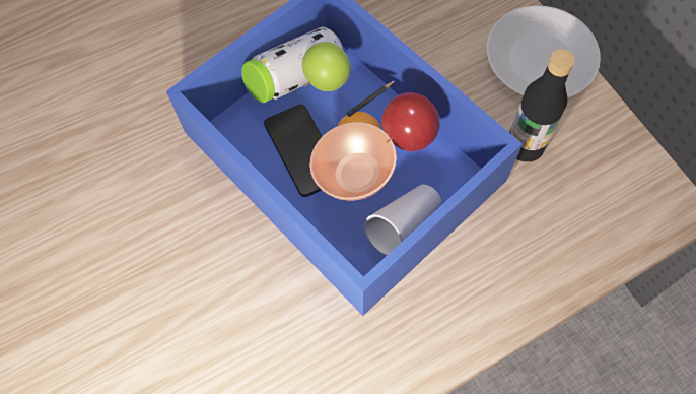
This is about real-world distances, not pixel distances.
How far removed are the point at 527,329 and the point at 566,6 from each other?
836mm

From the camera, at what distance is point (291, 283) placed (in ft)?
3.40

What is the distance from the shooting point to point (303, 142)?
1.11 meters

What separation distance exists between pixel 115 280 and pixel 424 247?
439mm

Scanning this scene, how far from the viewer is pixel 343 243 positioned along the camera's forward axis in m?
1.06

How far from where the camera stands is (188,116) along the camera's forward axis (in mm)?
1025

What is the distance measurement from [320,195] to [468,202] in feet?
0.74

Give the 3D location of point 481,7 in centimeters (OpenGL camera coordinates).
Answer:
(22.6, 32.1, -122.6)

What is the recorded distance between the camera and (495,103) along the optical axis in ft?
3.78

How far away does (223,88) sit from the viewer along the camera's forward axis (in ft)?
3.62

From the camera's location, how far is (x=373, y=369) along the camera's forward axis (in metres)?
0.99

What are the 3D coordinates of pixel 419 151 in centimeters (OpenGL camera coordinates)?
(11.0, 6.9, -111.5)

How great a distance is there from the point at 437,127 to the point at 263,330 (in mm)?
368

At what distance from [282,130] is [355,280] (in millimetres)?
315

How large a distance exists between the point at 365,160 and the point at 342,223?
0.327 ft

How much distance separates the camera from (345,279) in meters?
0.94

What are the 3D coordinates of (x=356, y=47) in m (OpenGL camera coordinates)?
(0.014, 0.238, -1.157)

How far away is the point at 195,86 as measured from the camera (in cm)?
104.7
